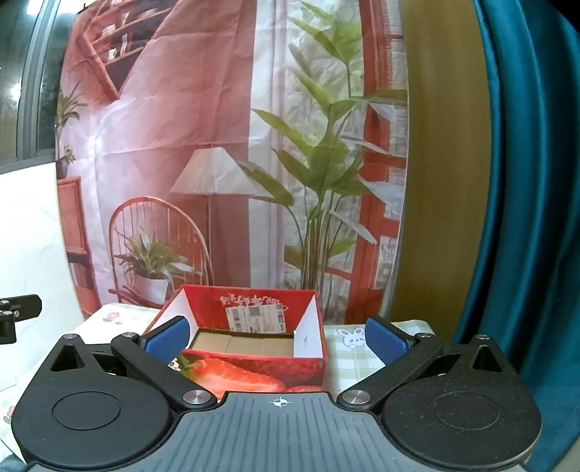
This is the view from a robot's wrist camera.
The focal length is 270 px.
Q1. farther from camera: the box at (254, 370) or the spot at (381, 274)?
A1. The spot at (381, 274).

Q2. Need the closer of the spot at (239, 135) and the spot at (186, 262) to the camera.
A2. The spot at (239, 135).

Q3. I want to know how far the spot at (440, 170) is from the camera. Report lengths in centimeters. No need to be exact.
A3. About 58 centimeters.

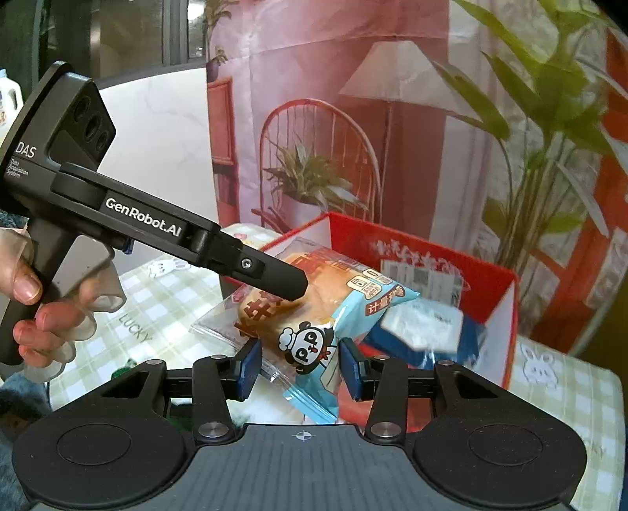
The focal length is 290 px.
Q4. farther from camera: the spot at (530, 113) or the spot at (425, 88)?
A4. The spot at (425, 88).

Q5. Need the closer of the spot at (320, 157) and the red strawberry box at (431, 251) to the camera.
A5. The red strawberry box at (431, 251).

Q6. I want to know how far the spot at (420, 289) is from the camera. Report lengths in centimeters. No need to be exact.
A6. About 41 centimeters.

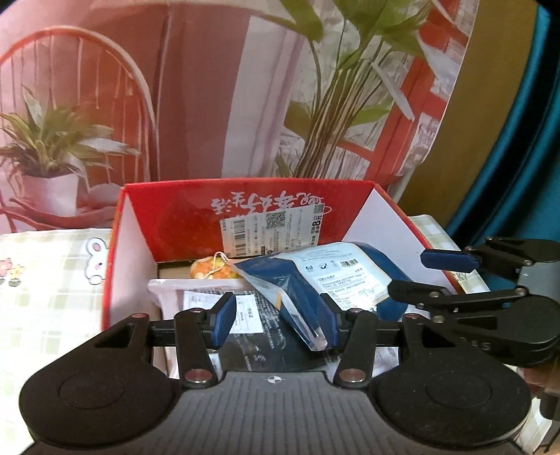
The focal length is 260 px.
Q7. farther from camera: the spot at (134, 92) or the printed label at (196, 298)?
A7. The spot at (134, 92).

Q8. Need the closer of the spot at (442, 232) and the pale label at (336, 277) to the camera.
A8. The pale label at (336, 277).

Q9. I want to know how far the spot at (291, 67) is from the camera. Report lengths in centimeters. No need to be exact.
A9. About 33 centimeters.

